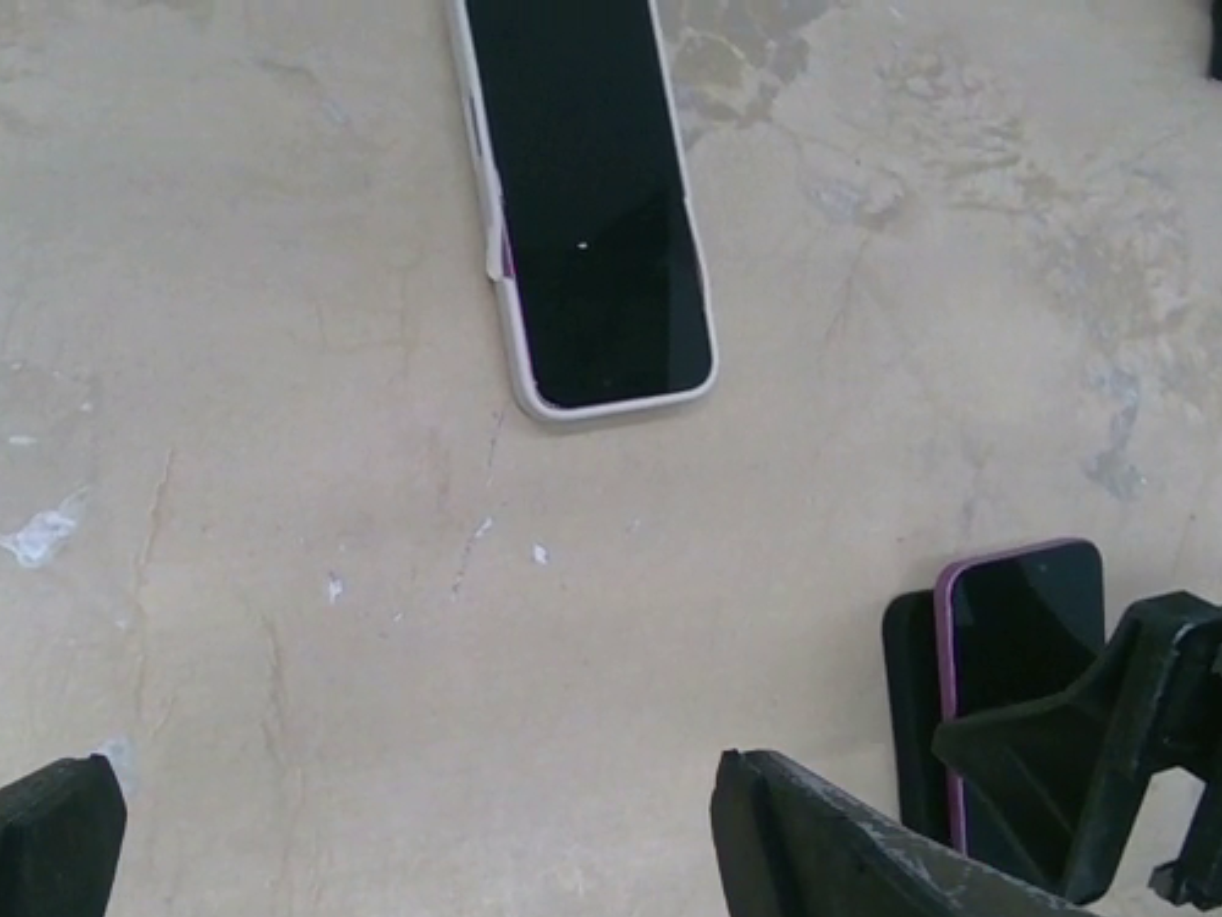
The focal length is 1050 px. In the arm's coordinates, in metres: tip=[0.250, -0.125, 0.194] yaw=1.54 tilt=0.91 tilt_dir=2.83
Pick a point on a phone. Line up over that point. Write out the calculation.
Phone: at (563, 74)
Where the gripper would land: (248, 697)
Gap right in the image: about 0.098 m
Gap up in the image: about 0.203 m
Image right, in the arm's axes = (cos(yaw), sin(yaw)) = (cos(1.54), sin(1.54)) = (0.031, 1.000)
Image up, in the arm's axes = (-sin(yaw), cos(yaw)) = (-1.000, 0.031)
Move = gap right * image right + gap up * image up = 0.098 * (0.031, 1.000) + 0.203 * (-1.000, 0.031) = (-0.200, 0.104) m
New position = tip + move = (0.250, -0.125) + (-0.200, 0.104) = (0.050, -0.021) m
Length of the move = sqrt((-0.200)^2 + 0.104^2) = 0.225 m
Already lined up (within 0.02 m)? 0.225 >= 0.02, so no
